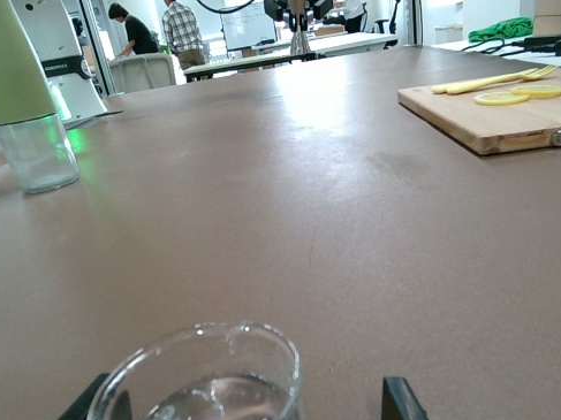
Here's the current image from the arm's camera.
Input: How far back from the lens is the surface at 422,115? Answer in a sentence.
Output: The surface at 422,115 has a depth from the camera of 56.1 centimeters.
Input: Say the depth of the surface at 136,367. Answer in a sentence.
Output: Looking through the camera, the surface at 136,367 is about 16.4 centimeters away.
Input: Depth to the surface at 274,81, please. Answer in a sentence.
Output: Looking through the camera, the surface at 274,81 is about 127.0 centimeters away.
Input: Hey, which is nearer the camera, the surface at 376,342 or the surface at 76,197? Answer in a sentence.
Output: Of the surface at 376,342 and the surface at 76,197, the shallower in depth is the surface at 376,342.
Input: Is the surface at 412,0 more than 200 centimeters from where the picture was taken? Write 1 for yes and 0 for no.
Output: 0
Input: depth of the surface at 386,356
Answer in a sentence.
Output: The surface at 386,356 appears at a camera distance of 18.0 centimeters.
